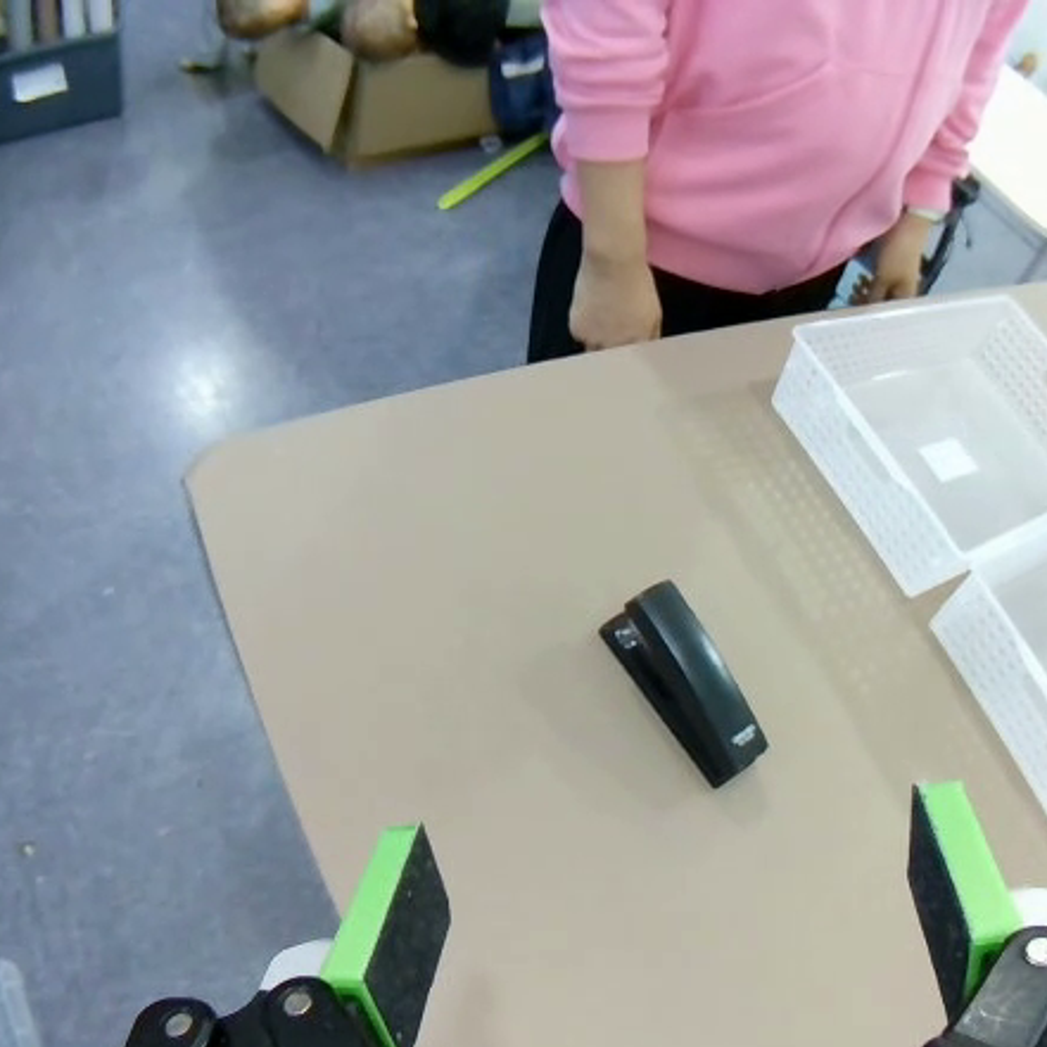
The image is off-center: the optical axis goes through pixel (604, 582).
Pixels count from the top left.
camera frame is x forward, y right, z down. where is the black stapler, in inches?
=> (18.5, 1.1, 1.2)
